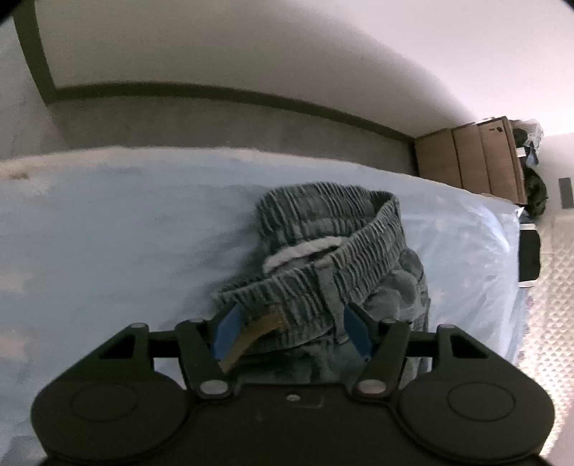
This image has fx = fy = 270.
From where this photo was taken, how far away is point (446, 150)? 42.7in
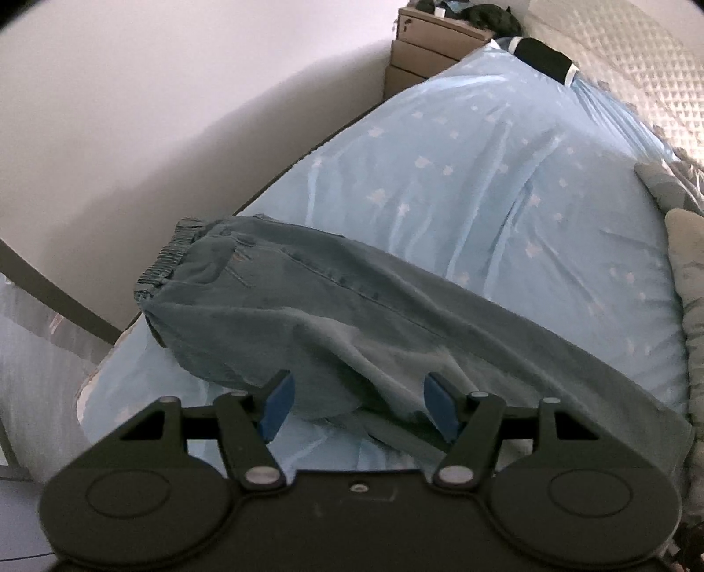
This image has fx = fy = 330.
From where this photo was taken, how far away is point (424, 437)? 13.3in
